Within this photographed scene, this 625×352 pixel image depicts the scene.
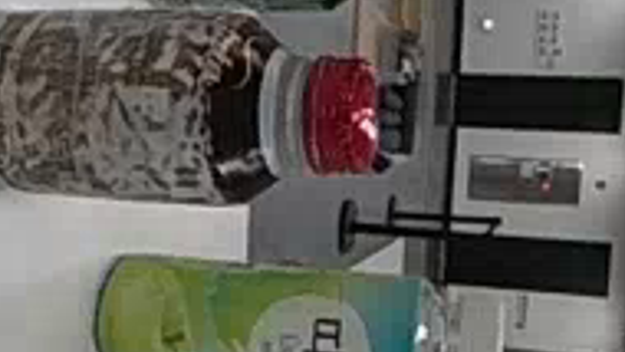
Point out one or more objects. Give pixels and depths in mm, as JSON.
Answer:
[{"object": "red-capped bottle", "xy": [136, 106], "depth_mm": 222}]

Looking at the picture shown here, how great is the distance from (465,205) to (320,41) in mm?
6773

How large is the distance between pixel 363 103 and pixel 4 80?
11.5 cm

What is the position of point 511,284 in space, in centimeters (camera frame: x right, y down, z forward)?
(293.7, 160.4, 1027.9)

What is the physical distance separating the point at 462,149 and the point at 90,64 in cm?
1041.9

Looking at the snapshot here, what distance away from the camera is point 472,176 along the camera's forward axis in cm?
1036.4

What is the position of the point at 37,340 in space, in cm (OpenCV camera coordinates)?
(-11.0, 6.7, 29.1)

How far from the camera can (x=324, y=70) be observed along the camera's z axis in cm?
22.9

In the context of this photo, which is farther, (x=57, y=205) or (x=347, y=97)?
(x=57, y=205)

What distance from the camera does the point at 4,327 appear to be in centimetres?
27.2

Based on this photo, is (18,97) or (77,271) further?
(77,271)

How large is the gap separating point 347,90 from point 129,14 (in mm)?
76

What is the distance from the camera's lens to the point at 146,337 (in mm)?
315

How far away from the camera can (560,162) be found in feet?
32.678

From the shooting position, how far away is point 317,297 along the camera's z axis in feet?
0.986

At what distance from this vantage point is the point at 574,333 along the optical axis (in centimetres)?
1001.0

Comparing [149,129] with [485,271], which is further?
[485,271]

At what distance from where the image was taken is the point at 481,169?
10.311 m
